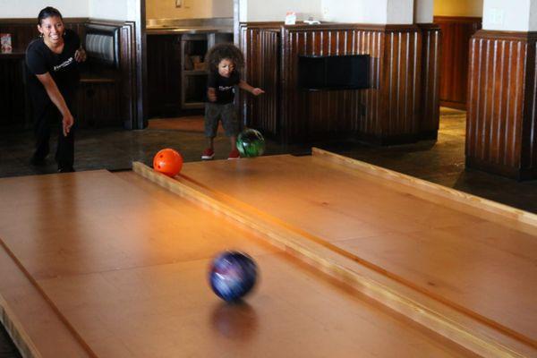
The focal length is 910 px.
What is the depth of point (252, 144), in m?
6.691
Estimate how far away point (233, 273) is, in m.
3.418
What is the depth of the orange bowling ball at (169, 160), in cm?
568.0
